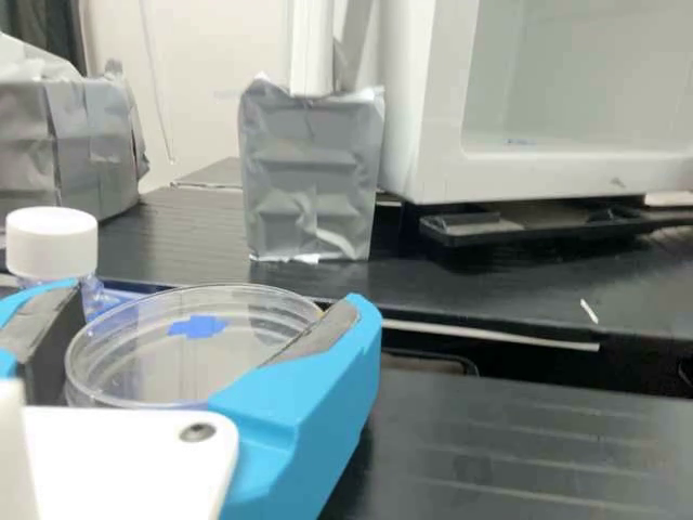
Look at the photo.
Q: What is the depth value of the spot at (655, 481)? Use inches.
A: Approx. 6.0 in.
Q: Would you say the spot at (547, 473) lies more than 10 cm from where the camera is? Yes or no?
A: Yes.
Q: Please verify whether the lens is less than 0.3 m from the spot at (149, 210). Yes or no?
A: No.
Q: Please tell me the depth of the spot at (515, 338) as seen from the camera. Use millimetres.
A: Approx. 262 mm.
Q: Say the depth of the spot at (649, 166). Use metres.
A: Approx. 0.424 m.
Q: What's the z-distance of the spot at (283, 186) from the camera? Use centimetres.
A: Approx. 32.3 cm.
